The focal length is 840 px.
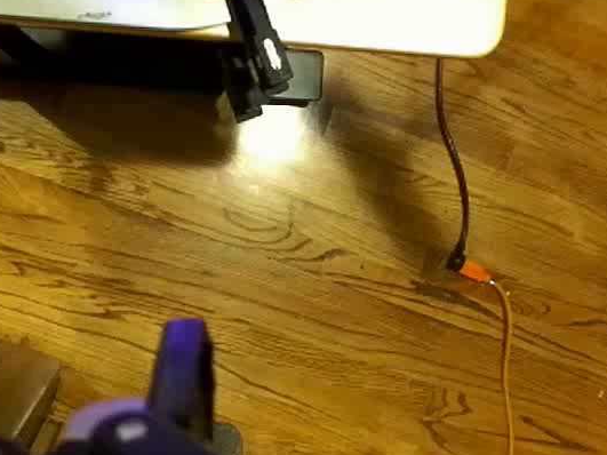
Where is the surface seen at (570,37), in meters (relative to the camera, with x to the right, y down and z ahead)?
(0.494, -0.350, 1.599)

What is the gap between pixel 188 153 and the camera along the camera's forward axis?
59.46 inches

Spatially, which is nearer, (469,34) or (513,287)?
(469,34)

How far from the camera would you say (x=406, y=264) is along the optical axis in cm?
156.6

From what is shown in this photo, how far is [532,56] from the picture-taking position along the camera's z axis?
5.217 feet

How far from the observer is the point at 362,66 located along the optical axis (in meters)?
1.549

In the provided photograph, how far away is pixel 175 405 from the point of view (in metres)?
0.125

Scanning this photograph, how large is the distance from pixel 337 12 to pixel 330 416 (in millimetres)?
1102

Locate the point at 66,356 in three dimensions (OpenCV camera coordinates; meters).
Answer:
(-0.431, 0.234, 1.502)

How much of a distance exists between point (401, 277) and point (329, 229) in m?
0.163

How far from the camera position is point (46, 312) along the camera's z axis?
1.492 m

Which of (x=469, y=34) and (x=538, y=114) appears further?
(x=538, y=114)

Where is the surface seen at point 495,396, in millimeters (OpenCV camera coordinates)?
(367, 324, 1597)

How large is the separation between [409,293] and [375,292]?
65mm

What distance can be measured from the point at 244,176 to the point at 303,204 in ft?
0.391

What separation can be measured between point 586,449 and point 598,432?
0.131 ft

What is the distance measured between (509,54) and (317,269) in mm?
531

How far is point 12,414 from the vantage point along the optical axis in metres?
1.080

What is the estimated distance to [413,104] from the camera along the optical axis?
5.119 ft

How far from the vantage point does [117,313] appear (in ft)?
4.956

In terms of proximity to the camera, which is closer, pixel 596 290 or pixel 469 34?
pixel 469 34
